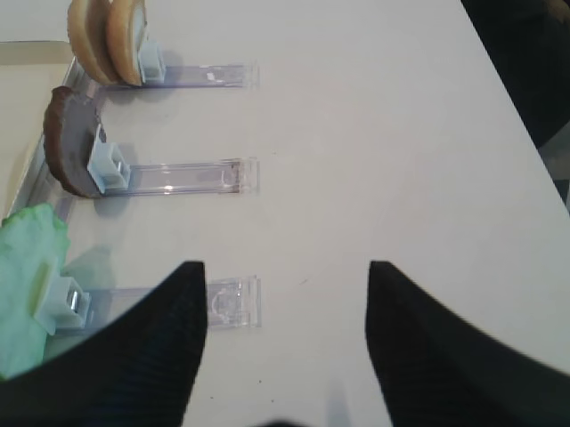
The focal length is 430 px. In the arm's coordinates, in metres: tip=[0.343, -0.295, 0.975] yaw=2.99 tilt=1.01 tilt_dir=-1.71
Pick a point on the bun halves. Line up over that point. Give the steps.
Bun halves: pixel (109, 38)
Spot straight below the gripper: (290, 422)
Gap right in the picture ≈ -0.171 m
Gap up in the picture ≈ 0.318 m
Picture right, in the arm's axes = (cos(yaw), sin(yaw)) = (cos(2.99), sin(2.99)) = (-0.989, 0.151)
Picture up, in the arm's axes = (-sin(yaw), cos(yaw)) = (-0.151, -0.989)
Move = gap right · picture right + gap up · picture up = -0.171 · (-0.989, 0.151) + 0.318 · (-0.151, -0.989) = (0.121, -0.340) m
New position = tip + move = (0.343, -0.295) + (0.121, -0.340) = (0.464, -0.635) m
Distance to move = √(0.121² + (-0.340)²) = 0.361 m
Lined up before the move (within 0.02 m)? 0.361 ≥ 0.02, so no
